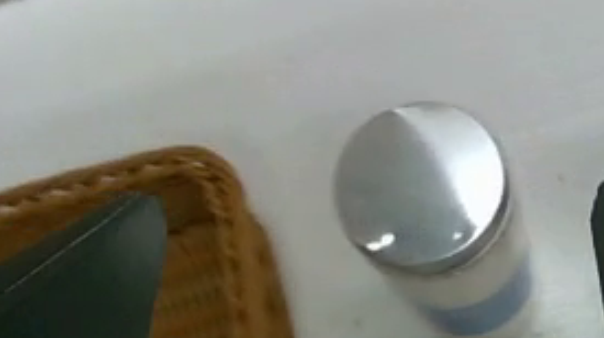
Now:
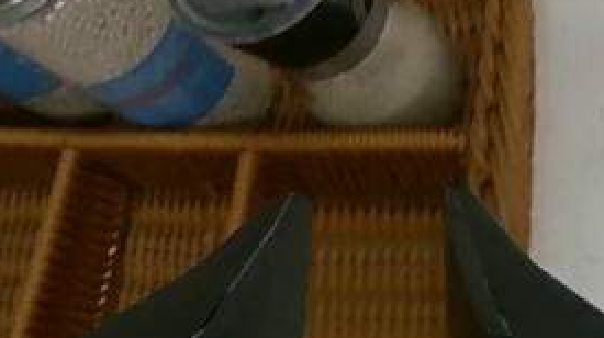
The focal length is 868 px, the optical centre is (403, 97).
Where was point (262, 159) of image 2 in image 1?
out of view
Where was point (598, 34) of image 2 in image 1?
[331, 259]
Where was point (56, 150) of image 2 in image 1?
out of view
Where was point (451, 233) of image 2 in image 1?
on the gripper
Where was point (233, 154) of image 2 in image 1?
out of view
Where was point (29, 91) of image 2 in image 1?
out of view
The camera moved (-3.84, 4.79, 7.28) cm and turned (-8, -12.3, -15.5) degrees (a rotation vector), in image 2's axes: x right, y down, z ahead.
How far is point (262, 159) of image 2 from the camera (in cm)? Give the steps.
Same point in image 1: out of view, so can't triangulate
Estimated depth ≈ 33.2 cm
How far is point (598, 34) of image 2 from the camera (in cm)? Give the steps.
Same point in image 1: (331, 259)
Lens distortion: small
Without the rotation = (331, 259) rotated by (8, 12.3, 15.5) degrees = (492, 137)
Shift in x = 492 − 598 = -106 px
Pixels from centre = 492 − 403 = 89 px
Depth = (focal length × move right − pixels from centre × move ahead) ÷ shift = (868 × (-3.84) − 89 × 7.28) ÷ (-106) = (-3333.12 − 647.92) ÷ (-106) = -3981.04 ÷ (-106) = 37.6 cm
